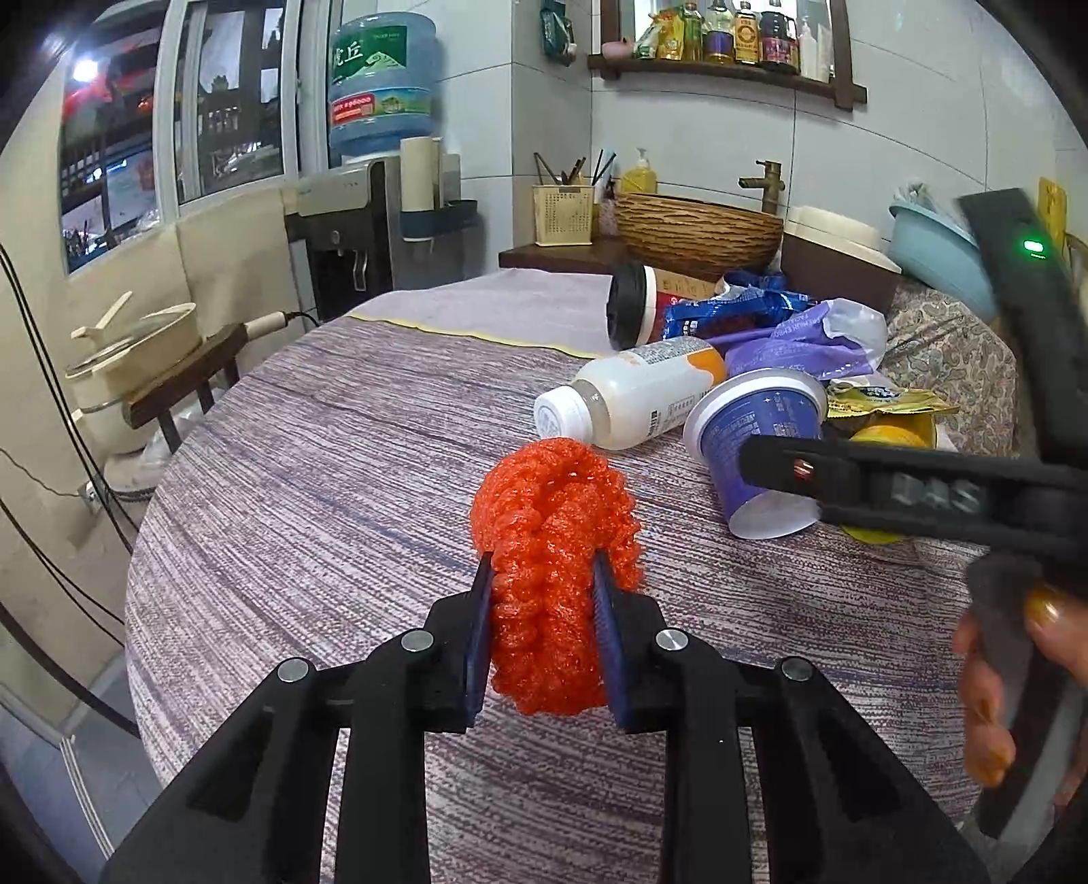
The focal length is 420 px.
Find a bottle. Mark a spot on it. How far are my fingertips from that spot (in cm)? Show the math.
Where the fingertips would meet: pixel (544, 565), depth ≈ 13.1 cm
Bottle: pixel (636, 394), depth ≈ 24.0 cm
Ahead = object depth - fingertip depth = 24.0 - 13.1 = 10.9 cm
Right of the fingertips ≈ 5.4 cm
Down from the fingertips ≈ -7.1 cm
Distance = √(ahead² + right² + down²) = √(10.9² + 5.4² + (-7.1)²) = 14.1 cm
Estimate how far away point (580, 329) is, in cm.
42.8
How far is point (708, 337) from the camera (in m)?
0.295
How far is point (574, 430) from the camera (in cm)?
23.2
